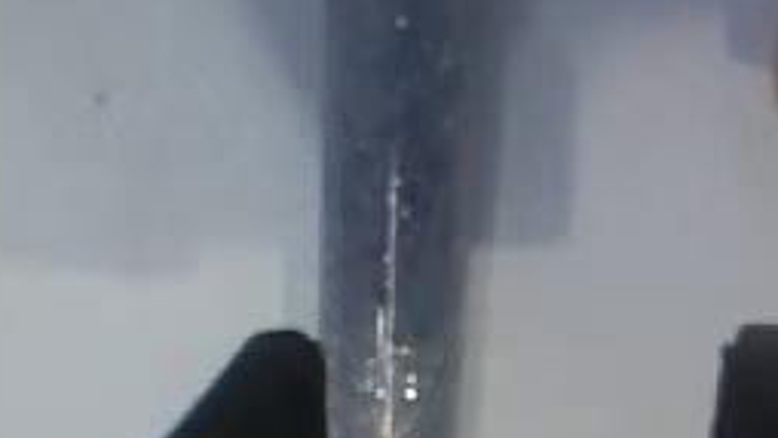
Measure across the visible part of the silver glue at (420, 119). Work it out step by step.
Physical size: about 1.5 cm
Edge pixels: (324, 118), (483, 120)
Apparent size = sqrt((483 - 324)^2 + (120 - 118)^2) = 159 px
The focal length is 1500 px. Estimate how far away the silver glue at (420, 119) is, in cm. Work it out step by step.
Depth = focal length * physical size / apparent size = 1500 * 1.5 / 159 = 14.2 cm
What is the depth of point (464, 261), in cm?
14.6
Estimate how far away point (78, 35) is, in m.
0.137
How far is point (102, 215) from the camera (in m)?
0.144
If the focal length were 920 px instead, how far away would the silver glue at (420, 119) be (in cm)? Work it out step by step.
Depth = focal length * physical size / apparent size = 920 * 1.5 / 159 = 8.7 cm
